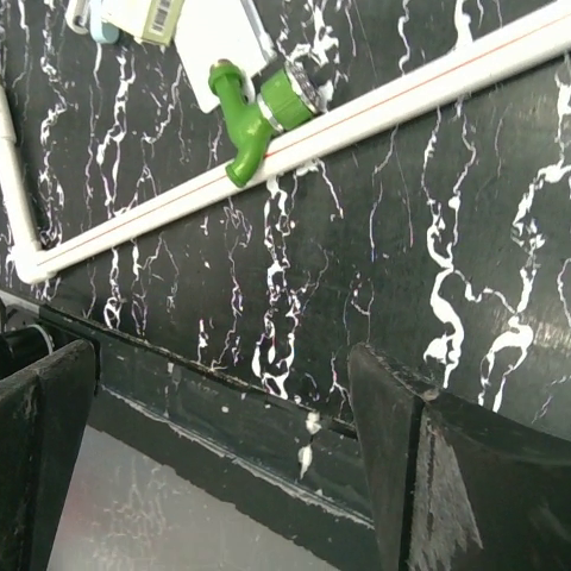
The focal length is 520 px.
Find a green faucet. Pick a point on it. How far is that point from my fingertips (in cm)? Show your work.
Where the fingertips would meet: at (219, 352), depth ≈ 14.9 cm
Green faucet: at (286, 106), depth ≈ 34.6 cm
Ahead = object depth - fingertip depth = 34.6 - 14.9 = 19.7 cm
Right of the fingertips ≈ 3.4 cm
Down from the fingertips ≈ -14.2 cm
Total distance = √(ahead² + right² + down²) = √(19.7² + 3.4² + (-14.2)²) = 24.5 cm
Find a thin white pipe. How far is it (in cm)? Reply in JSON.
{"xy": [570, 23], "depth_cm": 26.6}
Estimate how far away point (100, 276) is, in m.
0.562
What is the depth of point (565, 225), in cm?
28.8
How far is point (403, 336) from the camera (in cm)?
35.8
